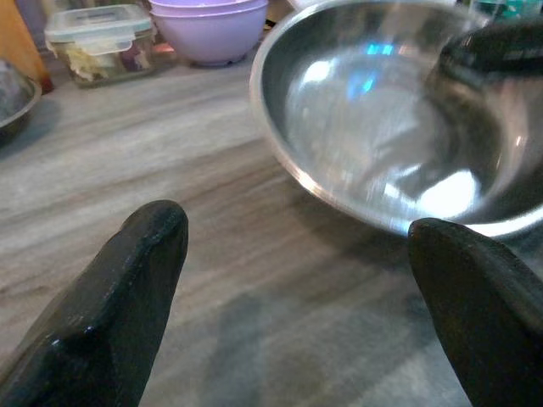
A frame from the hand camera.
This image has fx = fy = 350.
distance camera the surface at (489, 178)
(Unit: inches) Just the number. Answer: 6.7
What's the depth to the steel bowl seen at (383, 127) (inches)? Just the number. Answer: 7.4
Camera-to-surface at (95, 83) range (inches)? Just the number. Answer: 14.4
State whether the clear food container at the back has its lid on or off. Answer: The clear food container has its lid on.
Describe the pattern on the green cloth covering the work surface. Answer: There is no green cloth; the surface is bare with a greyish-brown wood-grain look.
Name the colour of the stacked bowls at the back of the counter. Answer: Light purple
